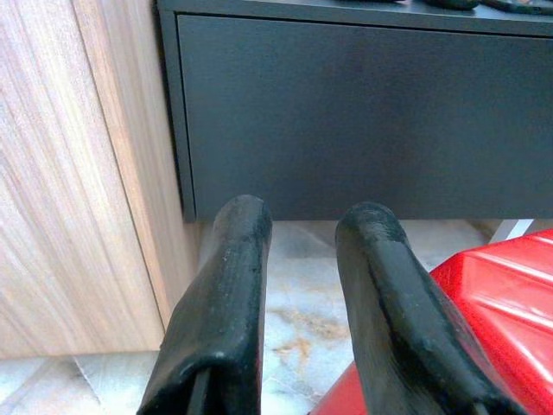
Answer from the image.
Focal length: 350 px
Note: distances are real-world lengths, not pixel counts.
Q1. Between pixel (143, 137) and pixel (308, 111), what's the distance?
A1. 0.235 m.

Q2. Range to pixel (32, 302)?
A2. 0.461 m.

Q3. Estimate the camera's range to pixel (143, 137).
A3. 0.371 m.

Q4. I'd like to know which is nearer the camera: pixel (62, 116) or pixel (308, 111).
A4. Pixel (62, 116).

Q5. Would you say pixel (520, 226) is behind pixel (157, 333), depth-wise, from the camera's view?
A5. Yep.

